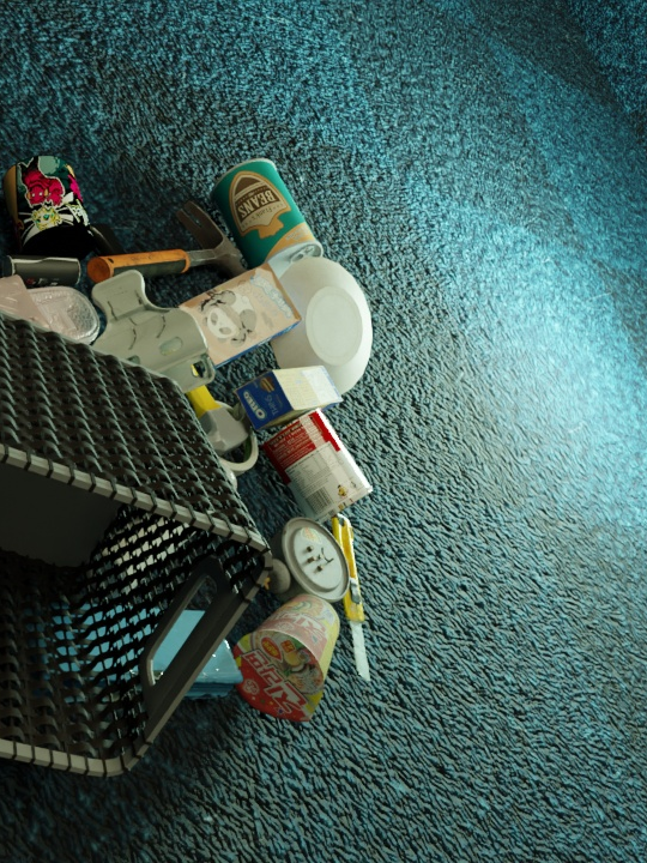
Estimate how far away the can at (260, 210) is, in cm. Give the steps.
Edge pixels: (231, 168), (287, 269)
Real span across the view ~ 15.6 cm
Span in the image = sqrt((287 - 231)**2 + (269 - 168)**2) = 115 px
Focal length ~ 1100 px
Depth = focal length * real span / span in the image = 1100 * 15.6 / 115 = 149.2 cm
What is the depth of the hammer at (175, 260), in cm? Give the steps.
Edge pixels: (86, 264), (242, 257)
Real span across the view ~ 18.9 cm
Span in the image = sqrt((242 - 86)**2 + (264 - 257)**2) = 156 px
Depth = focal length * real span / span in the image = 1100 * 18.9 / 156 = 133.3 cm
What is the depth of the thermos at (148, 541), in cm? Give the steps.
Edge pixels: (65, 533), (254, 533)
Real span across the view ~ 19.5 cm
Span in the image = 254 - 65 = 189 px
Depth = focal length * real span / span in the image = 1100 * 19.5 / 189 = 113.5 cm
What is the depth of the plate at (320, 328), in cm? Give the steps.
Edge pixels: (339, 264), (339, 393)
Real span across the view ~ 17.0 cm
Span in the image = 393 - 264 = 129 px
Depth = focal length * real span / span in the image = 1100 * 17.0 / 129 = 145.0 cm
